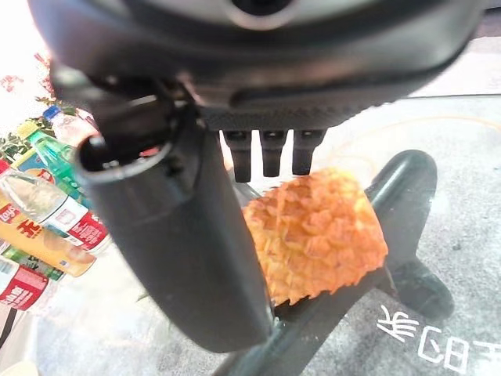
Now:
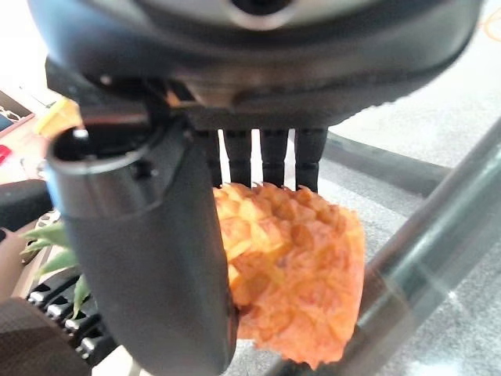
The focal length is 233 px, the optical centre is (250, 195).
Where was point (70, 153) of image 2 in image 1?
on the gripper
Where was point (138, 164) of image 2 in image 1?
on the gripper
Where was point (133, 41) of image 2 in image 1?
on the gripper
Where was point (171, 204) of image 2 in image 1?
on the gripper
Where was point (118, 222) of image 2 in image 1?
on the gripper
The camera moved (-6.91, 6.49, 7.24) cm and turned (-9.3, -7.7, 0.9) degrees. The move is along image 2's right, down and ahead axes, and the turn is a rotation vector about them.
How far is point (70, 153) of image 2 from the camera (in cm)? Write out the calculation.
Same point in image 1: it moves with the camera, so can't triangulate
Estimated depth ≈ 4.8 cm
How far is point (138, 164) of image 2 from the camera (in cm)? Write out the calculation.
Same point in image 1: it moves with the camera, so can't triangulate
Estimated depth ≈ 4.3 cm
